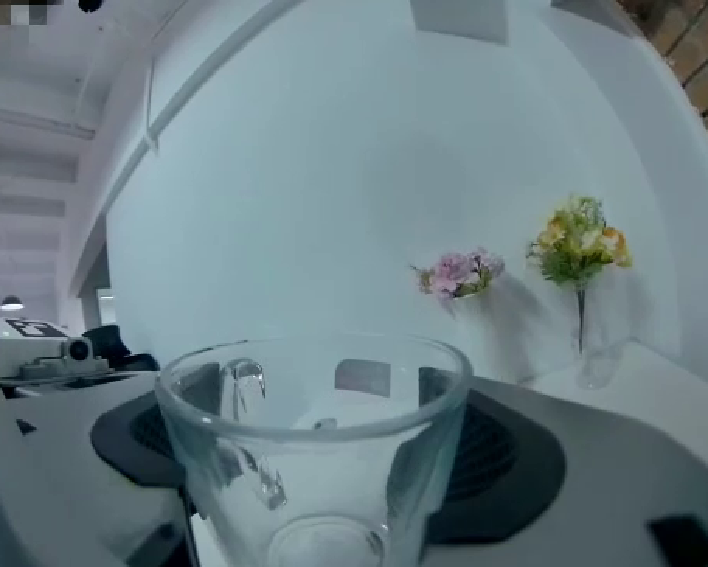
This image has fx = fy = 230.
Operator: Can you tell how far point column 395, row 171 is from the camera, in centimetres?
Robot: 49.3 centimetres
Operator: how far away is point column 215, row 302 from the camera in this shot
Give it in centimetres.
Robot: 73.5 centimetres
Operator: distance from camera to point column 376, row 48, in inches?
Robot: 17.8 inches
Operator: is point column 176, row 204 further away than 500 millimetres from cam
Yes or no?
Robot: yes
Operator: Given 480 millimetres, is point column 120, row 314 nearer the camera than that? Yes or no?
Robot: no
